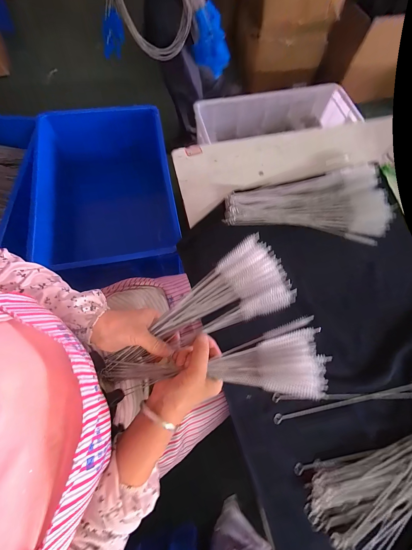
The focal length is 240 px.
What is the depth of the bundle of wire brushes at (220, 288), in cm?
34.8
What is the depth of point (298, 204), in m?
0.470
